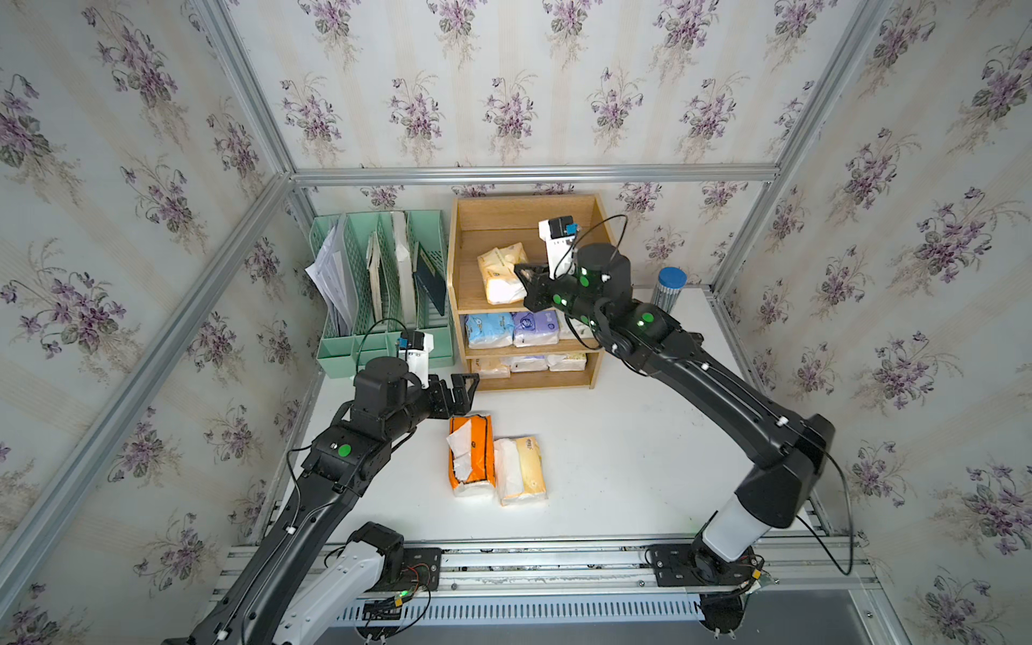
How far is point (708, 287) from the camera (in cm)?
126.5
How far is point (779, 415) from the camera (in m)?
0.449
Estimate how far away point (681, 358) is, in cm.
49.1
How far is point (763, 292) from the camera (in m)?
1.070
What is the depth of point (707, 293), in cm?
124.8
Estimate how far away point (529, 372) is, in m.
1.008
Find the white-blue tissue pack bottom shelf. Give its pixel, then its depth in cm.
(530, 363), 97.9 cm
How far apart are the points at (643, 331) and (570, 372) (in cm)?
51.0
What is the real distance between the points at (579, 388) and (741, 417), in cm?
55.9
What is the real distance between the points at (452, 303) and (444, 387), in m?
0.179
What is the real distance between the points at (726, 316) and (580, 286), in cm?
89.9
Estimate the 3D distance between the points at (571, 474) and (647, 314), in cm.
49.7
